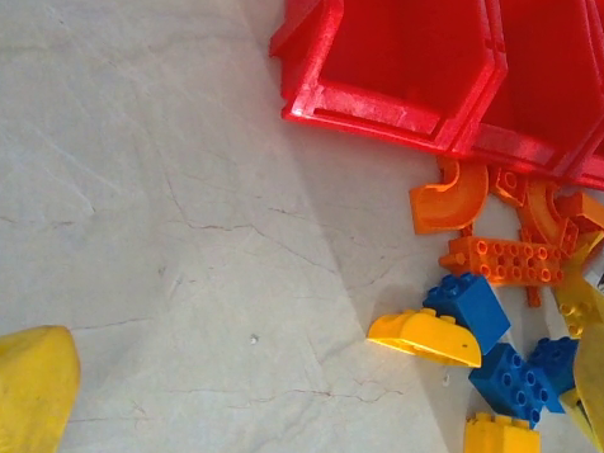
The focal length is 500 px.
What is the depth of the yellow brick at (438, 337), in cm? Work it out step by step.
Real span ≈ 6.4 cm
Opposite edges: (377, 318), (479, 350)
Span in the image = √((479 - 377)² + (350 - 318)²) = 107 px
Depth = focal length · real span / span in the image = 500 · 6.4 / 107 = 29.9 cm
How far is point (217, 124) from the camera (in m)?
0.288
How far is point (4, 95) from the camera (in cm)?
23.5
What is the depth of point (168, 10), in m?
0.292
